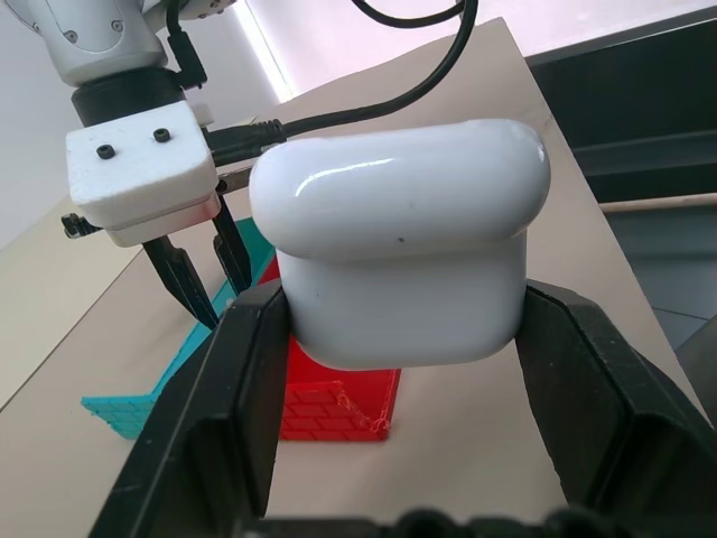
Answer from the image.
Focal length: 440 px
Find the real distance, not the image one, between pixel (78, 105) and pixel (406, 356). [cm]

~18.4 cm.

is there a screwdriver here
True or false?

False.

